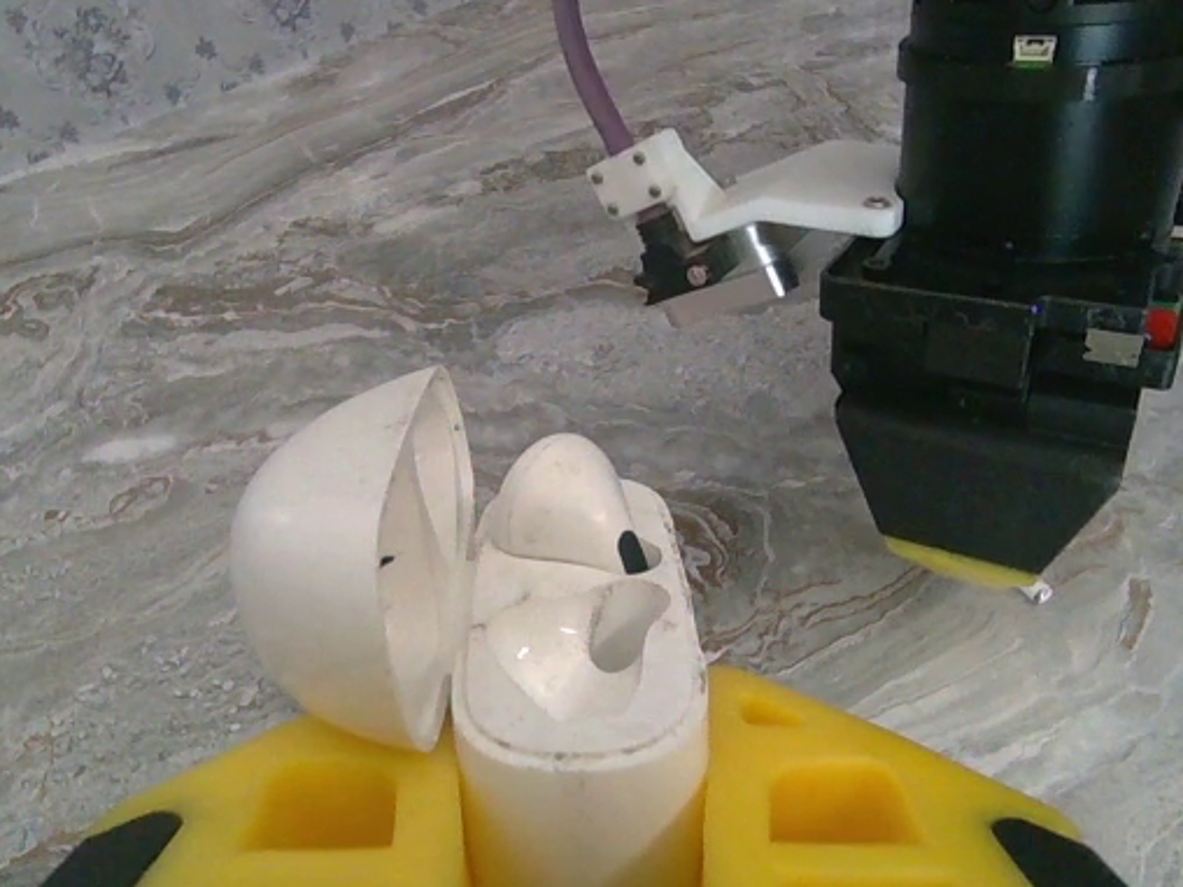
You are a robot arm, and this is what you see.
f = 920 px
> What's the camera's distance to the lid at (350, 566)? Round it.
6cm
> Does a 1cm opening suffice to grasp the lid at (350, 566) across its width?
no
